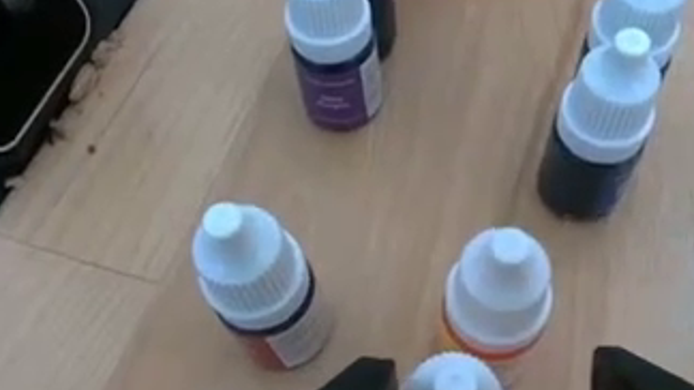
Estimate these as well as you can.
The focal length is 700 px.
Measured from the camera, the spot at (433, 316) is 14.3 centimeters away.
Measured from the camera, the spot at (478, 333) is 10.8 centimeters away.
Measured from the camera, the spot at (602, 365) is 9.6 centimeters away.
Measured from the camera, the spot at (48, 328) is 15.1 centimeters away.
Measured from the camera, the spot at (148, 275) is 15.5 centimeters away.
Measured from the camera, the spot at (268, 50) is 18.3 centimeters away.
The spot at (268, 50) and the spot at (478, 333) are 10.3 centimeters apart.
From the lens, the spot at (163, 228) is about 16.0 centimeters away.
